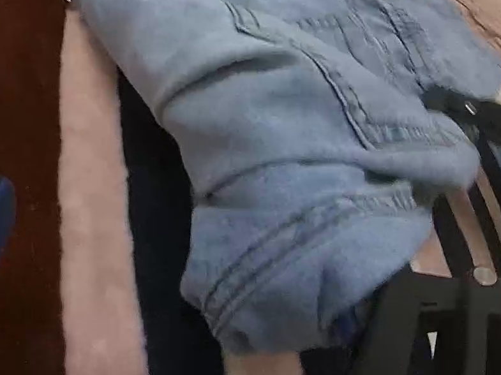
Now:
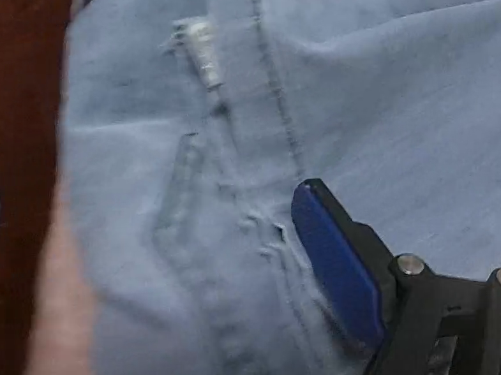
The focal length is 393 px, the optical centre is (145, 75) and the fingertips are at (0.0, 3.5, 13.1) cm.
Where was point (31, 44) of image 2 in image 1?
[20, 19]
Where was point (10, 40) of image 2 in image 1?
[0, 15]
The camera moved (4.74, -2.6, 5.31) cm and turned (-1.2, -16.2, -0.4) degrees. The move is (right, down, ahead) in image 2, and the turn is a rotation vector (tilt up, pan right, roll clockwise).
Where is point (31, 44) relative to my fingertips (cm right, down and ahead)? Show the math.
Match in image 1: (20, 19)
Lens distortion: small
Without the rotation = (20, 19) rotated by (1.2, 16.2, 0.4) degrees = (135, 13)
Disparity in x = 135 − 31 = 104 px
Pixels from centre = 135 − 145 = -10 px
Depth = (focal length × move right − pixels from centre × move ahead) / disparity = (393 × 4.74 − (-10) × 5.31) / 104 = (1862.82 − (-53.1)) / 104 = 1915.92 / 104 = 18.4 cm
Right of the camera ≈ -5.5 cm
Down from the camera ≈ -1.5 cm
From the fingertips = (right, down, depth) − fingertips = (-5.5, -1.5, 18.4) − (0.0, 3.5, 13.1) = (-5.5, -5.0, 5.3) cm
Would the fingertips close on that exact spot? no
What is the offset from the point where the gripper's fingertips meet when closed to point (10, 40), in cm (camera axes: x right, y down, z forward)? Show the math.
Match in image 1: (0, 15)
Lens distortion: small
Without the rotation = (0, 15) rotated by (1.2, 16.2, 0.4) degrees = (117, 10)
Disparity in x = 117 − 10 = 107 px
Pixels from centre = 117 − 145 = -28 px
Depth = (focal length × move right − pixels from centre × move ahead) / disparity = (393 × 4.74 − (-28) × 5.31) / 107 = (1862.82 − (-148.68)) / 107 = 2011.5 / 107 = 18.8 cm
Right of the camera ≈ -6.8 cm
Down from the camera ≈ -1.8 cm
From the fingertips = (right, down, depth) − fingertips = (-6.8, -1.8, 18.8) − (0.0, 3.5, 13.1) = (-6.8, -5.3, 5.7) cm
Would the fingertips close on that exact spot? no
